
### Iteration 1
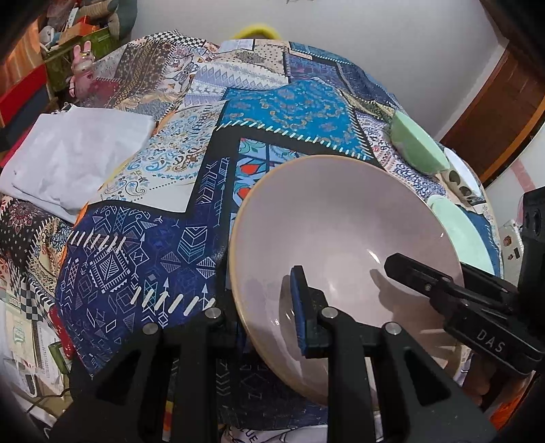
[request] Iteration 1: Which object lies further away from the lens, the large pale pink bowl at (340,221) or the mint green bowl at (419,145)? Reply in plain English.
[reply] The mint green bowl is the more distant one.
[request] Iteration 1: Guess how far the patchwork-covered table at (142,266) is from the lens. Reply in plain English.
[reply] Approximately 0.118 m.

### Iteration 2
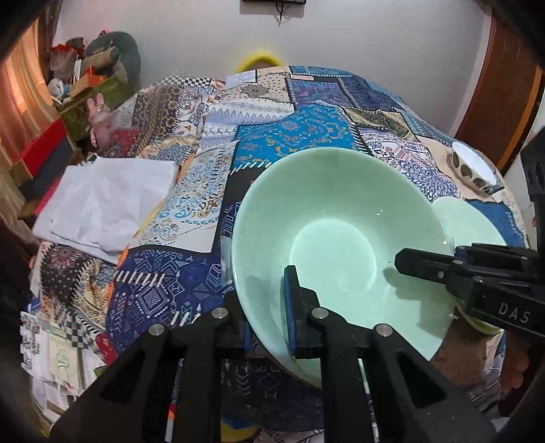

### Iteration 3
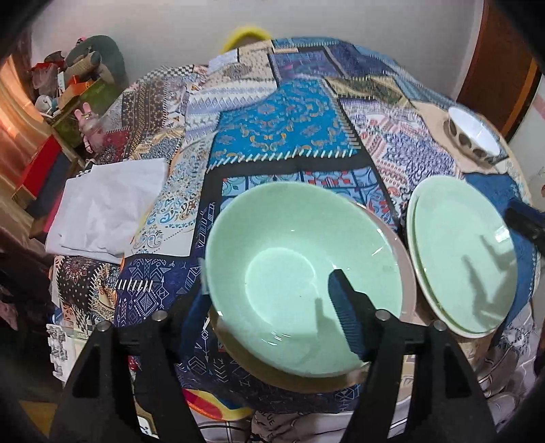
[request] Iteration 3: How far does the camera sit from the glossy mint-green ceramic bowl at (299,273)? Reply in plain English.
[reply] About 0.147 m from the camera.
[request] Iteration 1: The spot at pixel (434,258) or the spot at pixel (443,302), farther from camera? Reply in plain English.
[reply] The spot at pixel (434,258), I'd say.
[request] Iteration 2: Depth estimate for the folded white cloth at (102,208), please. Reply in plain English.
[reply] Estimated at 0.382 m.
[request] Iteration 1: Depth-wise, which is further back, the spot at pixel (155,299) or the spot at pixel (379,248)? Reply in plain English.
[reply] The spot at pixel (379,248).
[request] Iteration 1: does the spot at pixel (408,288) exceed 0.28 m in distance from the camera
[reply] no
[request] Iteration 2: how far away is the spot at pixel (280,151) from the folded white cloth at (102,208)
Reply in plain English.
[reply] That's roughly 0.438 m.
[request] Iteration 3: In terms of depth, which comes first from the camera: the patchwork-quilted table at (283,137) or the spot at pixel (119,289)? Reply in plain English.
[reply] The spot at pixel (119,289).
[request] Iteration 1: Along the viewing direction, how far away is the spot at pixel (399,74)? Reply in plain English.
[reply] Close to 1.200 m.
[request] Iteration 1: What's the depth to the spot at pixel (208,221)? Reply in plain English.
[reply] The camera is 0.149 m from the spot at pixel (208,221).
